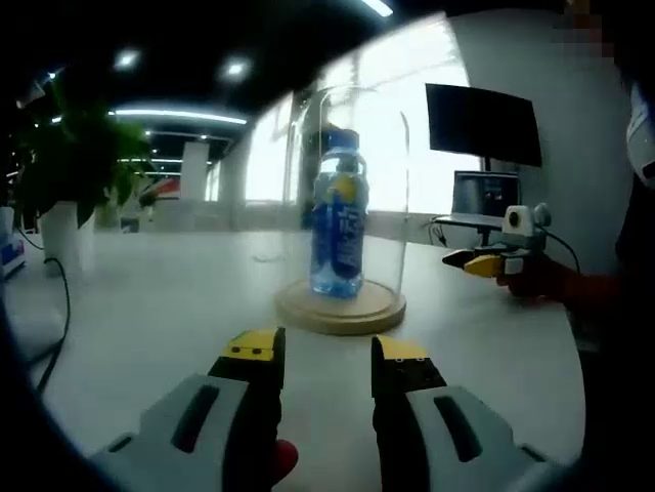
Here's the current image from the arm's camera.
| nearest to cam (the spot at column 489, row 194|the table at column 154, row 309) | The table at column 154, row 309 |
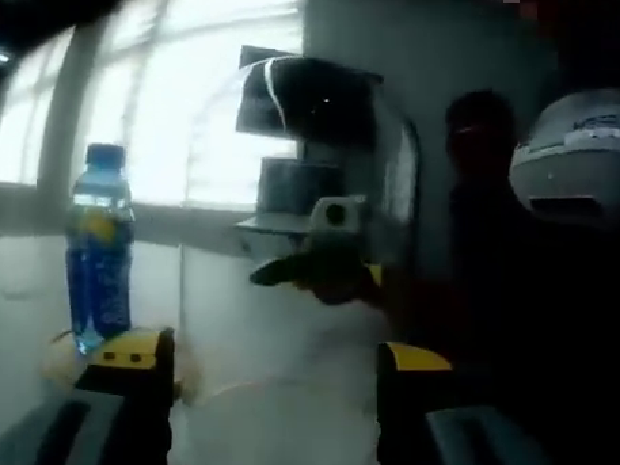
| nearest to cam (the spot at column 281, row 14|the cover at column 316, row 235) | The cover at column 316, row 235 |
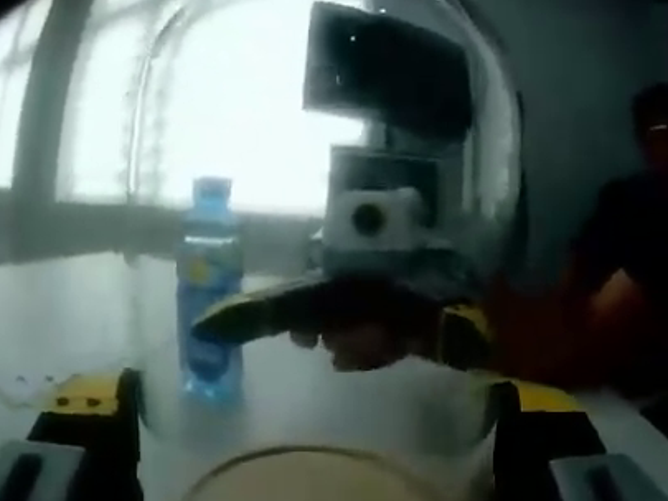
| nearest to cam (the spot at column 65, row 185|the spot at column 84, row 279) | The spot at column 84, row 279 |
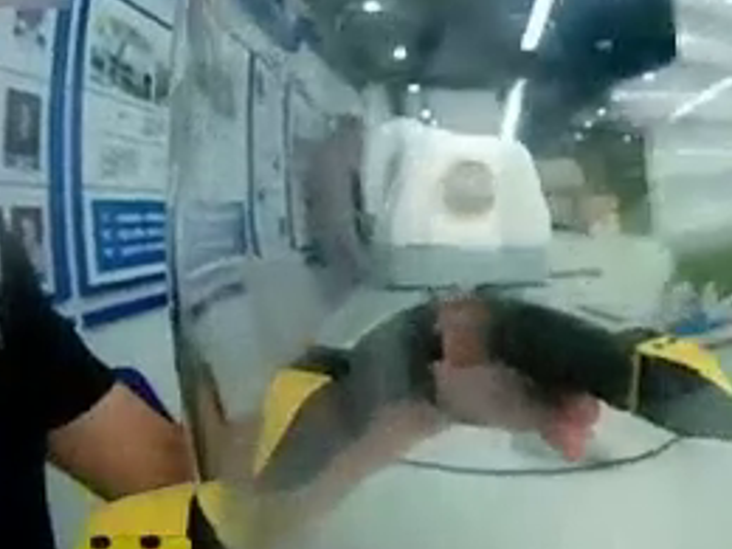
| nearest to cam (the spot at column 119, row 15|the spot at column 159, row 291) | The spot at column 119, row 15 |
